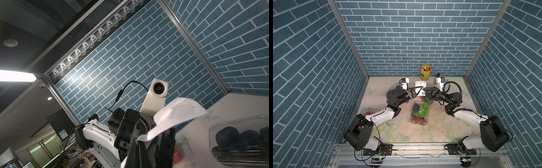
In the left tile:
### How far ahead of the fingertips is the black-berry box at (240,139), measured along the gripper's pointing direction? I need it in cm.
15

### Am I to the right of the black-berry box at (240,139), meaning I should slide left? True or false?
False

